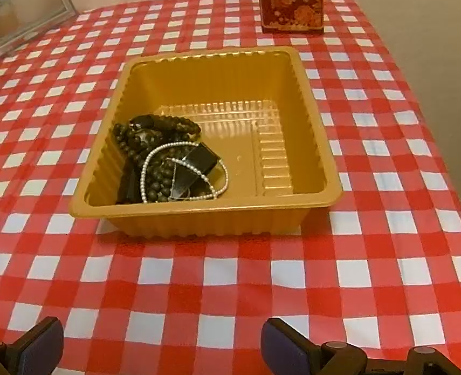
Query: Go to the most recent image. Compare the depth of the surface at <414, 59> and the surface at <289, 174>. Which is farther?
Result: The surface at <414, 59>
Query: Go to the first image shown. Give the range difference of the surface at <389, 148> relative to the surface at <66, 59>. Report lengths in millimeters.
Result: -226 millimeters
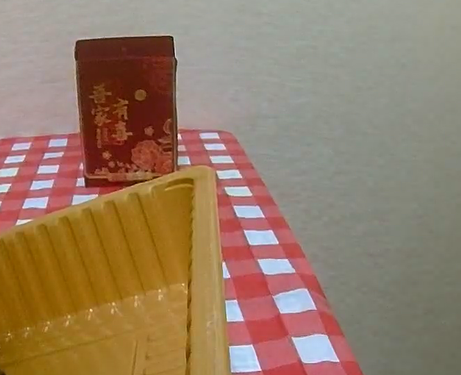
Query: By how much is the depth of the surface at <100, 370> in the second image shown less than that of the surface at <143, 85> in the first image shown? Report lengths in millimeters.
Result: 252 millimeters
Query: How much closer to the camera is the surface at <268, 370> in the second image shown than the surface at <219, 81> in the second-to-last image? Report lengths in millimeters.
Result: 183 millimeters
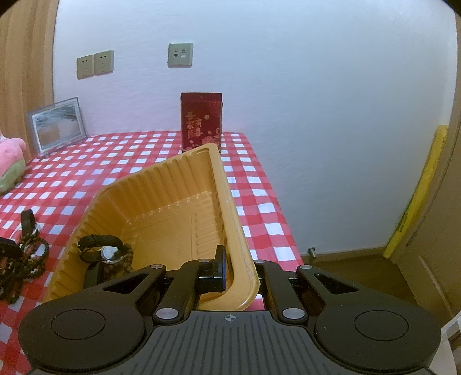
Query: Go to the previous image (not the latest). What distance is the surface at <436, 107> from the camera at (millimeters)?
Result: 849 millimeters
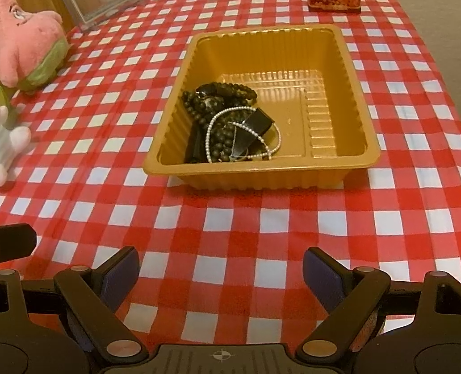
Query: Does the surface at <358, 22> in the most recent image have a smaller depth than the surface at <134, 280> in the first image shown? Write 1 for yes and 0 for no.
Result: 0
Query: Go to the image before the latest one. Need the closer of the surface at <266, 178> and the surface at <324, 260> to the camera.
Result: The surface at <266, 178>
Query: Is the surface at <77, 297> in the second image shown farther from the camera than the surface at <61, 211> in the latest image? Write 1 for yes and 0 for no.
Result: 0
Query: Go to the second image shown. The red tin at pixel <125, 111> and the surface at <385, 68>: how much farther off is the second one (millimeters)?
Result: 269 millimeters
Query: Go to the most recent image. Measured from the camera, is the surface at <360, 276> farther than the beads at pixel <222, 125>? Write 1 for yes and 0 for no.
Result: 0
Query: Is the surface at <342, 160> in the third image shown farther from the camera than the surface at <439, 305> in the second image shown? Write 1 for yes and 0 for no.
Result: 0
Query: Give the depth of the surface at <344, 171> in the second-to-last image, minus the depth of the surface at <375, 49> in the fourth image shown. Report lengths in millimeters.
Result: 425 millimeters
